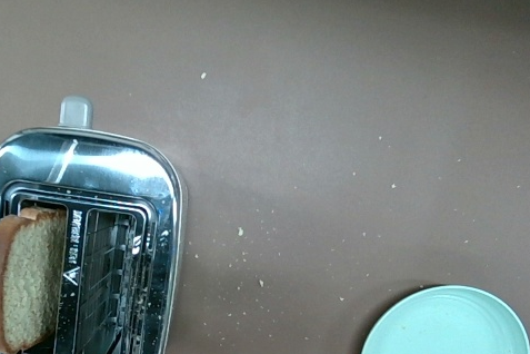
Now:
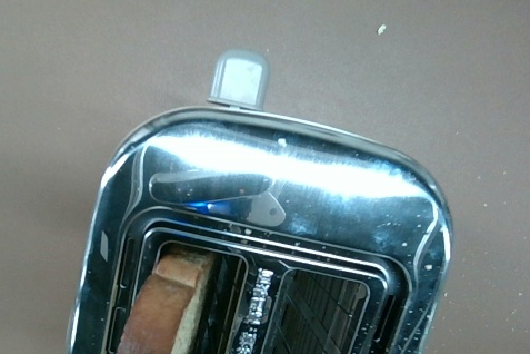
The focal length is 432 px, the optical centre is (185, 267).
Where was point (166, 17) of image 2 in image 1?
[61, 78]
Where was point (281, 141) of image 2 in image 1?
[75, 140]
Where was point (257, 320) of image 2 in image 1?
[76, 240]
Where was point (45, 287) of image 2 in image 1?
out of view
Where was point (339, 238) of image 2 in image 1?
[112, 189]
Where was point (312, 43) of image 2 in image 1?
[160, 88]
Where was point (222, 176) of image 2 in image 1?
[47, 161]
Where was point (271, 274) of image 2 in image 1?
[81, 213]
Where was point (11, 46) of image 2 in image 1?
out of view
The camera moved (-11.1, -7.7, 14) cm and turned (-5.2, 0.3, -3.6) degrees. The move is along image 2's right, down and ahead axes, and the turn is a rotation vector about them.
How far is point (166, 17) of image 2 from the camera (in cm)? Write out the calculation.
Match in image 1: (61, 78)
Lens distortion: small
Without the rotation = (61, 78) rotated by (5.2, -0.3, 3.6) degrees = (67, 21)
Shift in x = 67 − 166 = -99 px
Pixels from centre = 67 − 185 = -118 px
Depth = (focal length × move right − pixels from centre × move ahead) / shift = (432 × (-11.1) − (-118) × 14) / (-99) = (-4795.2 − (-1652)) / (-99) = -3143.2 / (-99) = 31.7 cm
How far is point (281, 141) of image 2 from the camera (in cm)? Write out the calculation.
Match in image 1: (75, 140)
Lens distortion: small
Without the rotation = (75, 140) rotated by (5.2, -0.3, 3.6) degrees = (79, 89)
Shift in x = 79 − 281 = -202 px
Pixels from centre = 79 − 185 = -106 px
Depth = (focal length × move right − pixels from centre × move ahead) / shift = (432 × (-11.1) − (-106) × 14) / (-202) = (-4795.2 − (-1484)) / (-202) = -3311.2 / (-202) = 16.4 cm
